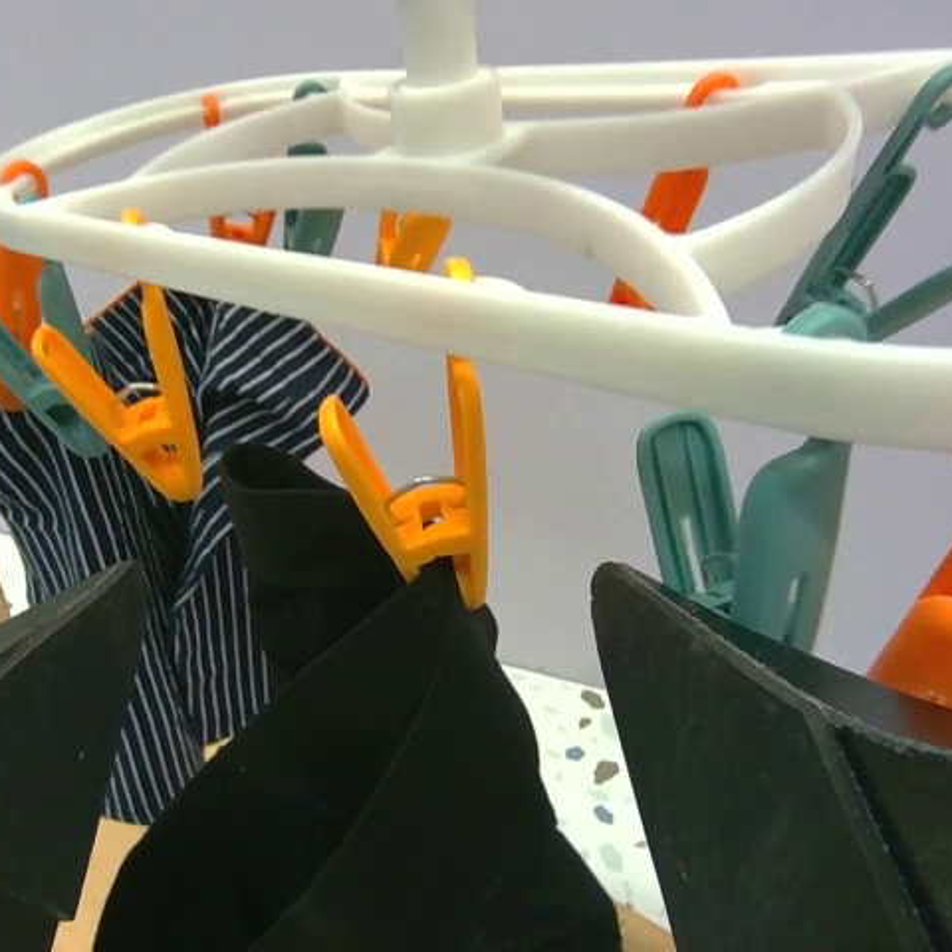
If grasping right here misses the navy-and-white striped underwear near 78,514, should the retry be further to the right or left in the camera view?
left
If the orange clip near 427,520 were moved slightly rightward in the frame, would it get farther from the navy-and-white striped underwear near 78,514 in the image?
yes
If this scene were split into depth-ordered layers for compositing, would the layer for the teal clip near 312,229 sit below the layer for the orange clip near 427,520?
yes
Which direction should the teal clip near 312,229 be pushed, away from the camera or toward the camera, so it ends up the same distance from the lens as the orange clip near 427,520?
toward the camera
